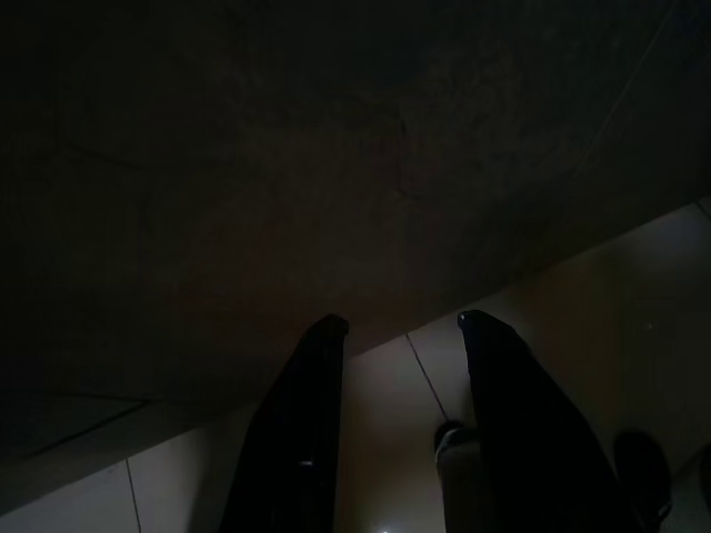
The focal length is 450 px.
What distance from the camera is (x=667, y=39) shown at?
266mm

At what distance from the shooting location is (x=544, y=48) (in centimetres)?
22.6

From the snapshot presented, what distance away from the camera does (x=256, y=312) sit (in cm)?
37.0

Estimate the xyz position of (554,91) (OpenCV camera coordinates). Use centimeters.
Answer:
(11.5, -10.1, 26.3)

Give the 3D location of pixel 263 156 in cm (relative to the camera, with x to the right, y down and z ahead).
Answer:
(-4.4, -5.1, 21.2)

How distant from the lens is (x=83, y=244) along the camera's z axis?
0.708ft

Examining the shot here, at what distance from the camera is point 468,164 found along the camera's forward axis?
0.295m

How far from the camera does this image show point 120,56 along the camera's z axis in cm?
14.6

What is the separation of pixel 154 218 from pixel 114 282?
6.1 cm

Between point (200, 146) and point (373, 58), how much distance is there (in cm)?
8.2

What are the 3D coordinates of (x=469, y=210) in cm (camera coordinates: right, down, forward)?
(8.9, -4.3, 35.8)

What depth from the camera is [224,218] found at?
0.241 meters

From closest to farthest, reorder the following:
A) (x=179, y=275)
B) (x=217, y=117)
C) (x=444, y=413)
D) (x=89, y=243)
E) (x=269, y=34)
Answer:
(x=269, y=34)
(x=217, y=117)
(x=89, y=243)
(x=179, y=275)
(x=444, y=413)

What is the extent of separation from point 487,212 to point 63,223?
0.299m

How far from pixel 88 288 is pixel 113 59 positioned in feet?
0.481

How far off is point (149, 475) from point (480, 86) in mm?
733

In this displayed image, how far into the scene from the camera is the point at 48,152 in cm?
16.6

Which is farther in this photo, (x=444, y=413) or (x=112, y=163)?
(x=444, y=413)

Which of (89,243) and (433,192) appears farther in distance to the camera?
(433,192)

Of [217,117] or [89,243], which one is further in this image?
[89,243]

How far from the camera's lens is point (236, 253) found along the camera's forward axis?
277 mm

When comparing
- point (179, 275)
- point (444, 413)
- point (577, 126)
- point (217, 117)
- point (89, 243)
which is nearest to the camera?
point (217, 117)

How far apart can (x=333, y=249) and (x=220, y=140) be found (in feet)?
0.476
